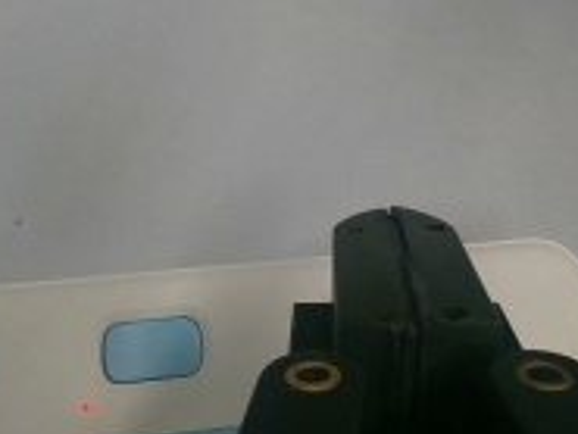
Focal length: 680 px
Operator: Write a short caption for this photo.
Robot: Black gripper over a pale panel
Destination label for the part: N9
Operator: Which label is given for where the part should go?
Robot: The part should go to N9.
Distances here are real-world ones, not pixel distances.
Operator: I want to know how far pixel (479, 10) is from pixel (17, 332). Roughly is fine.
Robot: around 159 millimetres
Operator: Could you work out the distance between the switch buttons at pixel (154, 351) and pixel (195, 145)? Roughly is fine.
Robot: around 67 millimetres
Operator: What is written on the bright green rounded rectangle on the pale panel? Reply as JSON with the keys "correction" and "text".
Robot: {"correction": "The rounded rectangle is blue, not green", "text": null}
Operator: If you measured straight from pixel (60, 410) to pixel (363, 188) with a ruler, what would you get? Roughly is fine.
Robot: around 92 millimetres
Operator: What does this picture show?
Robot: A closed black gripper is seen above an off-white panel with a blue rounded rectangle and a small red light, against a plain grey surface.
